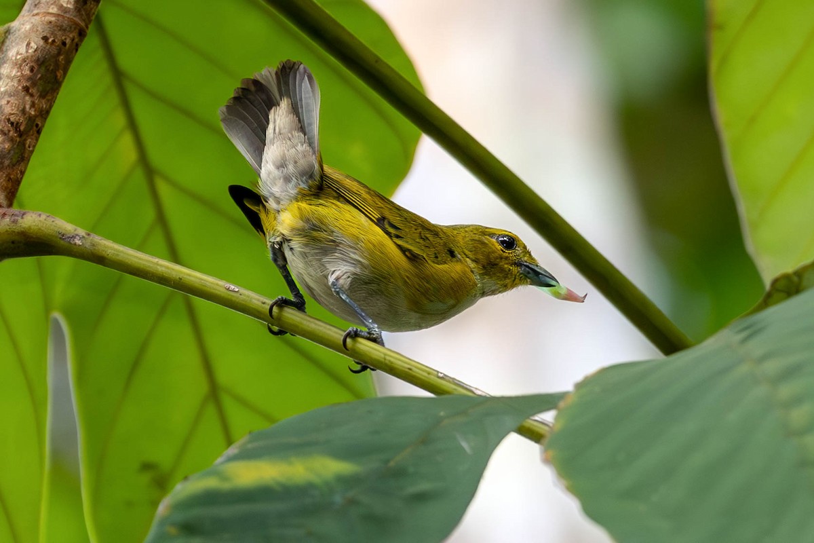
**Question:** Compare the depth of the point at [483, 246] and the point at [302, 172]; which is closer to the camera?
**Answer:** point at [302, 172]

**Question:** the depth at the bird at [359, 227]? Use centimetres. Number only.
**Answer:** 33.4

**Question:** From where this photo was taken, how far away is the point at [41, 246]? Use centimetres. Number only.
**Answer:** 22.4

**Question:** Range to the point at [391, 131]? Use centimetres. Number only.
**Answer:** 32.0

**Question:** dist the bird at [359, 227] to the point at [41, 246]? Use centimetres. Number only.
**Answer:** 12.1

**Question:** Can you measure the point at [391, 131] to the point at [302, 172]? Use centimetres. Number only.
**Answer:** 2.7

